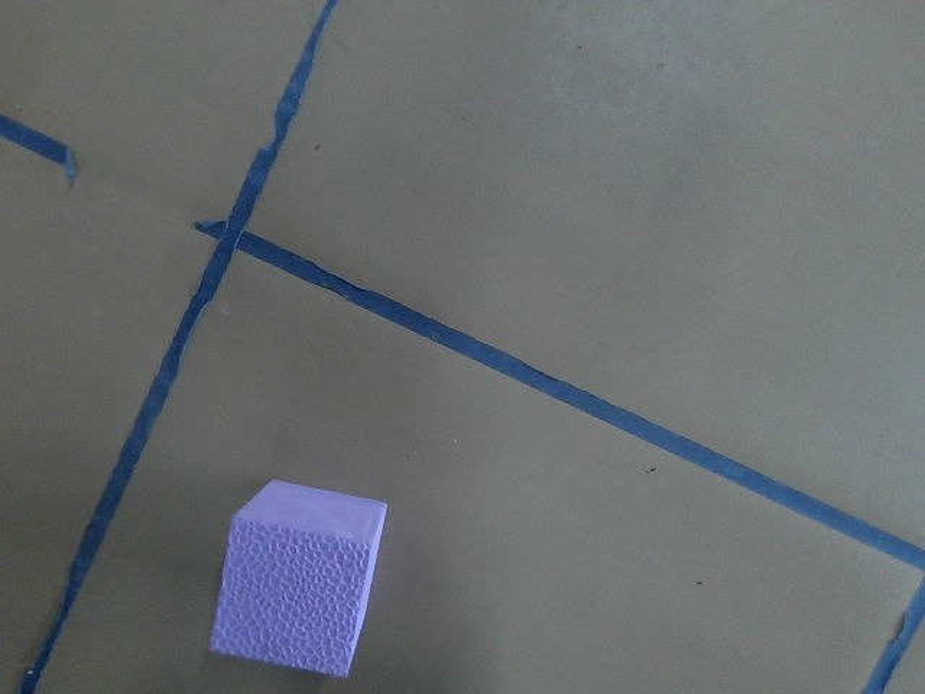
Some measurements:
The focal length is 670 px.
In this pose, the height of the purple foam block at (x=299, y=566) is 61 mm.
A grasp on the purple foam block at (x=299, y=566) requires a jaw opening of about 62 mm.
